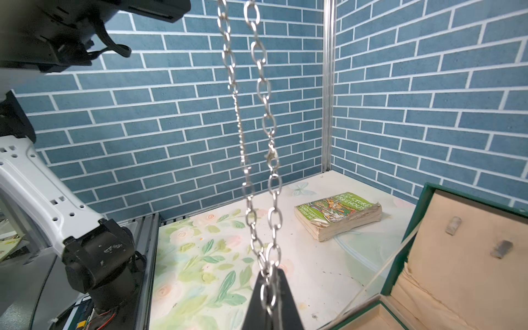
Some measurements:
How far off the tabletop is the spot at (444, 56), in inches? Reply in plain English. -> Measured up from the tabletop, the spot at (444, 56) is at 14.8 inches.
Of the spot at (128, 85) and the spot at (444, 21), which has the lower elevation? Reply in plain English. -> The one that's lower is the spot at (128, 85).
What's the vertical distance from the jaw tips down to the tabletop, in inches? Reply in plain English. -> To bring its tips level with the tabletop, the hand must descend 9.9 inches.
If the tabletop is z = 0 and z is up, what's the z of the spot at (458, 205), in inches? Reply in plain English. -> Relative to the tabletop, the height of the spot at (458, 205) is 7.7 inches.
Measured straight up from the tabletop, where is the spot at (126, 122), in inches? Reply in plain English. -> Measured up from the tabletop, the spot at (126, 122) is at 11.4 inches.
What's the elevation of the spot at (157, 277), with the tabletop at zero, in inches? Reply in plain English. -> The spot at (157, 277) is 0.0 inches above the tabletop.
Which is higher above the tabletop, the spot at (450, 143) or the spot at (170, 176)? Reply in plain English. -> Of the spot at (450, 143) and the spot at (170, 176), the spot at (450, 143) is higher.
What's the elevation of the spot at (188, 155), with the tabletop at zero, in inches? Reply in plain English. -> The spot at (188, 155) is 6.6 inches above the tabletop.
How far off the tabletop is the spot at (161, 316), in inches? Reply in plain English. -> Relative to the tabletop, the height of the spot at (161, 316) is 0.0 inches.
